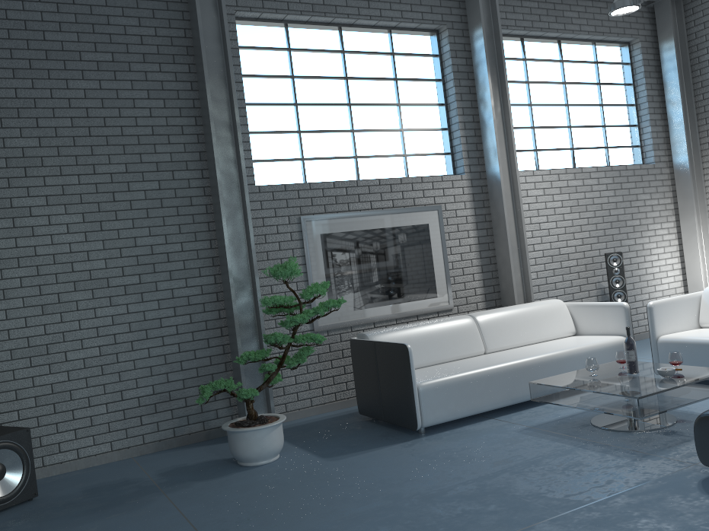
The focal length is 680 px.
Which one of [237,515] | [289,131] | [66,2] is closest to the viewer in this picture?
[237,515]

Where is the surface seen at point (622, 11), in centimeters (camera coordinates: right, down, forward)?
(234, -222, 593)

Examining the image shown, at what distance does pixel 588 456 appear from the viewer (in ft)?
12.7

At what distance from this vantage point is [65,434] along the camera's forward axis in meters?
4.88

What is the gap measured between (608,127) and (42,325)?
21.1 ft

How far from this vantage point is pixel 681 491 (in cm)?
322

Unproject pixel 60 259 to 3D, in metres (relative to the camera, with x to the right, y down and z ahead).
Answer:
(-2.16, -0.05, 4.93)

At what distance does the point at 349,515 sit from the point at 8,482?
226cm

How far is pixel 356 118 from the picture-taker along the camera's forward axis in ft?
21.0

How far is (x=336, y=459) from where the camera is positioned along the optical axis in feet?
14.5

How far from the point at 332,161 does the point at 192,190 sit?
1424 mm

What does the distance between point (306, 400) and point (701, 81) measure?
5.95 m

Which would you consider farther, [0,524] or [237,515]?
[0,524]

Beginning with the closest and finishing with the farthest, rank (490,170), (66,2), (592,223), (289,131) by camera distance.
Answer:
(66,2) < (289,131) < (490,170) < (592,223)

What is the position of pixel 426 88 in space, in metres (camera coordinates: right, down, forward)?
(0.72, -1.78, 6.79)

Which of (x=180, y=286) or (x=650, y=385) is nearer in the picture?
(x=650, y=385)

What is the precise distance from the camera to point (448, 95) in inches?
268

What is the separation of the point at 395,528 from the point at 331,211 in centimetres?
333

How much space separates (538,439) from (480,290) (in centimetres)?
254

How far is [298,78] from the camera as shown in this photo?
6128 millimetres

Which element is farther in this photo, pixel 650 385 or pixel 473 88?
pixel 473 88

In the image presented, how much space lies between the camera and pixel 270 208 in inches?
225

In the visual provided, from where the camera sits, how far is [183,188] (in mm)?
5385
